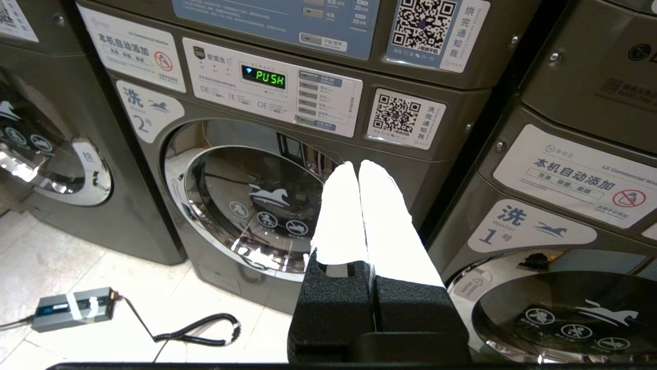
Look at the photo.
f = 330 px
### What's the depth of point (306, 118) in this frame (inches)? Use a full sentence.
From where the picture was taken, point (306, 118) is about 21.1 inches away.

### What depth does the camera see point (19, 317) at (inches)? Use a full sentence.
Looking through the camera, point (19, 317) is about 43.6 inches away.

### From point (601, 223), how far is point (500, 148) (inches)? Use a full sentence.
The distance of point (601, 223) from point (500, 148) is about 7.2 inches.

### the camera and point (500, 148) more than 30 inches apart? (yes/no)
no

### What's the distance from my viewpoint to point (334, 129) (inches)? Use a full sentence.
Along the camera's viewing axis, point (334, 129) is 21.2 inches out.

